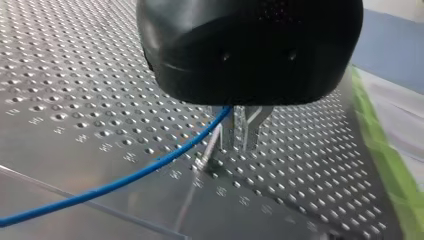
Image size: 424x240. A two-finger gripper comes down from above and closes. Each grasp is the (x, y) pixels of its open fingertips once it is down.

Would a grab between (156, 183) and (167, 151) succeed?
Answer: No

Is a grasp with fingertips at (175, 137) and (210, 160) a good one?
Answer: No

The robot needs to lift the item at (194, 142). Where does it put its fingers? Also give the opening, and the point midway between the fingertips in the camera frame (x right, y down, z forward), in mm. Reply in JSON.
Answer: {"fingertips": [[147, 157], [172, 178]], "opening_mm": 28, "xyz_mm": [-44, 31, 243]}

